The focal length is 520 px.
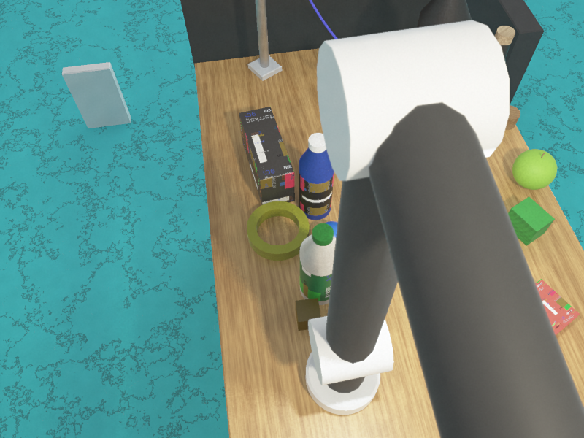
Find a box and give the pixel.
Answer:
[267, 156]

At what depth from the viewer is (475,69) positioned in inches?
11.15

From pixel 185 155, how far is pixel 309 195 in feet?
4.61

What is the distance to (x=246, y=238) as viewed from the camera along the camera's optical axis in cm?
93.5

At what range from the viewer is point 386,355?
25.25 inches

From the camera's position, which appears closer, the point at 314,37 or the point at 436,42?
the point at 436,42

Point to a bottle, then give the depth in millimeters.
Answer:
(317,263), 756 millimeters

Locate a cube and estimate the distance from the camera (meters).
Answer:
(306, 312), 0.818 meters

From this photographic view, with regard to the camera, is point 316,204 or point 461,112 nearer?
point 461,112

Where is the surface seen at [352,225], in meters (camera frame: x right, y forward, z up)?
(0.046, 0.398, -0.005)

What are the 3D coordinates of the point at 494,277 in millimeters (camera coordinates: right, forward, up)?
(92, 238, -27)

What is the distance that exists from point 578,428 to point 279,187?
0.74 meters

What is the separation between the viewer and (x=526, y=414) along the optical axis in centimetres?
21.2

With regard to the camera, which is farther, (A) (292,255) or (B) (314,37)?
(B) (314,37)

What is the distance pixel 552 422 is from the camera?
0.21m

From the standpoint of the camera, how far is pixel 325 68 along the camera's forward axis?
1.031 feet

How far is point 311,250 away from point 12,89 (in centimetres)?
222.5

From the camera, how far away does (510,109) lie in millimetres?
1058

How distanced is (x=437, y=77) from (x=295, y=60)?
95.6cm

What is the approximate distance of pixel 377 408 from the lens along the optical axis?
0.77 meters
